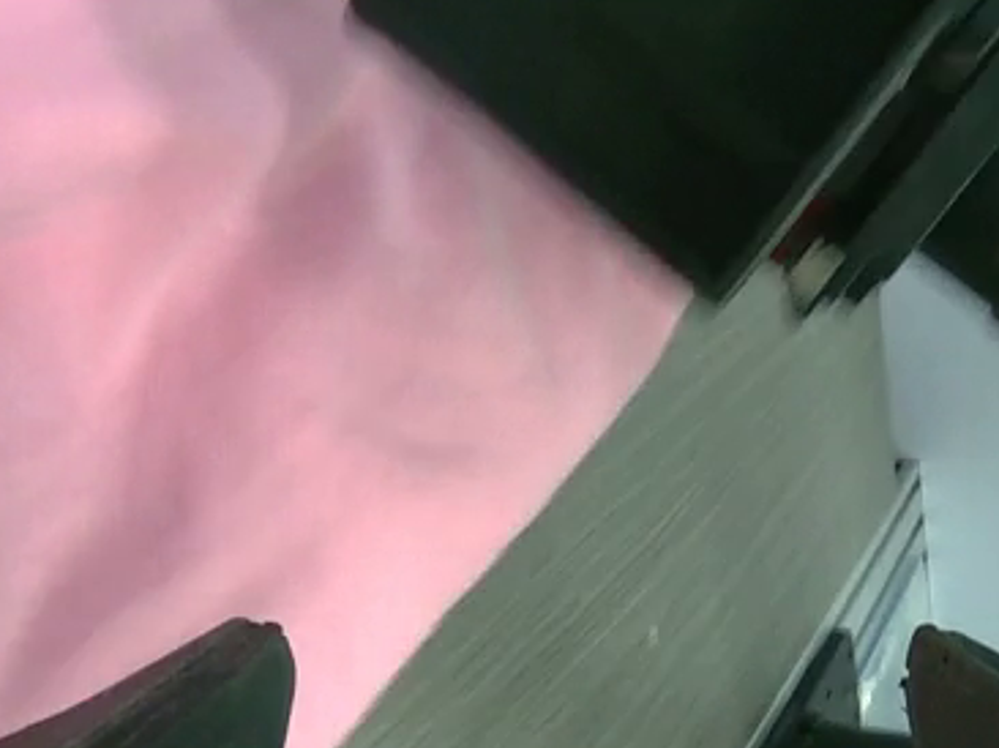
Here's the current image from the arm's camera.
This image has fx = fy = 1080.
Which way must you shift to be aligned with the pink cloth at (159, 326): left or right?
left

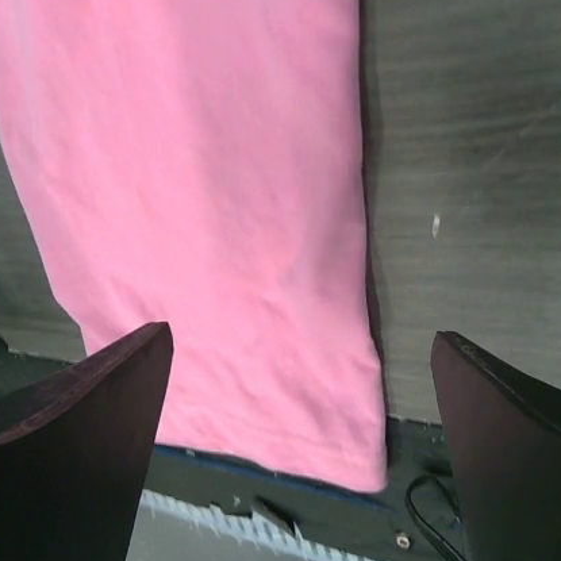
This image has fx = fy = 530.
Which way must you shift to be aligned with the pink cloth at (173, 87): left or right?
left

